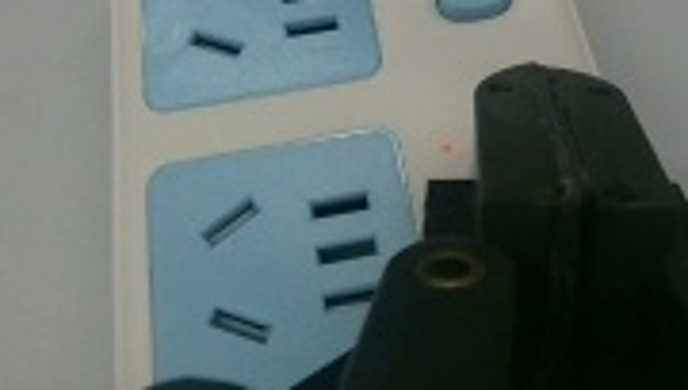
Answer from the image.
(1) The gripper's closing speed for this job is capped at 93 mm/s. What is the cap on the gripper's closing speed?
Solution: The closing speed is capped at 93 mm/s.
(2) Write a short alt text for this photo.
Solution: Dark gripper over a power strip
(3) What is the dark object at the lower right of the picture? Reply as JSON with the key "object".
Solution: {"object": "robot gripper"}
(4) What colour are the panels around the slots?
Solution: The panels are light blue.
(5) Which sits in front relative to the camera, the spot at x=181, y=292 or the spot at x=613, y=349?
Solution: The spot at x=613, y=349.
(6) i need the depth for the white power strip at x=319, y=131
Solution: 11.8 cm.
